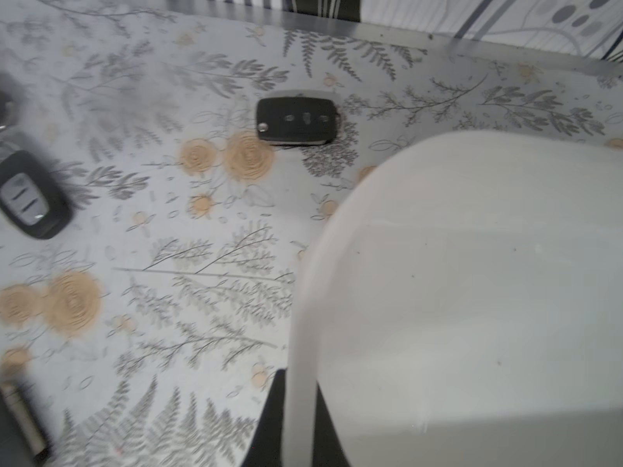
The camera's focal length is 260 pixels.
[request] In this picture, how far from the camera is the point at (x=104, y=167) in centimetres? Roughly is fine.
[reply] 20
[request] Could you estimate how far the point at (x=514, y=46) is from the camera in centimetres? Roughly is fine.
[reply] 27
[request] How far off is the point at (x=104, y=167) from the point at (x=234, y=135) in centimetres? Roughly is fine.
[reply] 11
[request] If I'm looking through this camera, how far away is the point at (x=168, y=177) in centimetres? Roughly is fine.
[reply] 21
